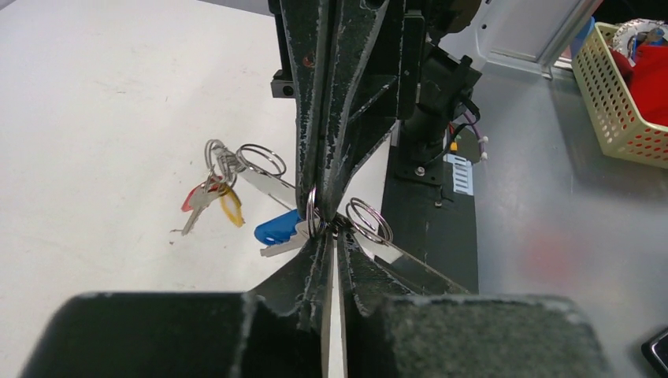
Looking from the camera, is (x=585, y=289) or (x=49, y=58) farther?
(x=49, y=58)

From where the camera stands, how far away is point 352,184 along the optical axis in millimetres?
465

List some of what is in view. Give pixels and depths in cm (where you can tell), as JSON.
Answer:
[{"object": "blue-tagged key", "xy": [278, 228]}, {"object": "silver split ring", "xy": [313, 216]}, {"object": "yellow basket", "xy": [622, 103], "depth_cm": 53.8}]

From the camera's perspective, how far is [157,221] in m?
0.40

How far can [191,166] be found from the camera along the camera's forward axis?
445 millimetres

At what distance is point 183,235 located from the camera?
39.3cm

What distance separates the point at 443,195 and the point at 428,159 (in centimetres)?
5.8

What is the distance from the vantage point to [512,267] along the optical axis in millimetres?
428

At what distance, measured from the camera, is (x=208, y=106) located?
1.667 ft

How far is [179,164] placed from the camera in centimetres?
44.5

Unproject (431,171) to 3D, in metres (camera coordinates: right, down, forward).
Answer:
(0.132, -0.030, 0.488)

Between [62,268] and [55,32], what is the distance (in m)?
0.43

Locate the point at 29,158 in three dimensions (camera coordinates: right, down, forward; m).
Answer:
(-0.386, -0.042, 0.421)

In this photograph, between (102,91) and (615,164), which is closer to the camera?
(102,91)

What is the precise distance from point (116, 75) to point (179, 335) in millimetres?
618

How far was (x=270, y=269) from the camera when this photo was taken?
0.38 metres

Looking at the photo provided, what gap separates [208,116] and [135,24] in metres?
0.27
